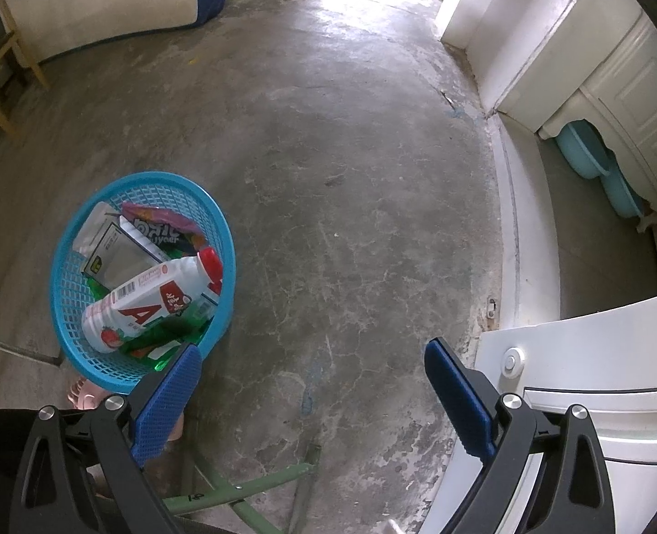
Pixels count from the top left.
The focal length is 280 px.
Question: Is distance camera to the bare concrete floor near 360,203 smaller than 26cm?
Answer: No

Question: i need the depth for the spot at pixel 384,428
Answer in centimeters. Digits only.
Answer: 41.1

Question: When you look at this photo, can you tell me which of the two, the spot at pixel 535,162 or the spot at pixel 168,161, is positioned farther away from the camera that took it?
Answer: spot at pixel 535,162

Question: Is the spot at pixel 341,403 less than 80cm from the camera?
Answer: Yes

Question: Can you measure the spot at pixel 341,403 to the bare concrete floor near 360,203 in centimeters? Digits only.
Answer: 35.0

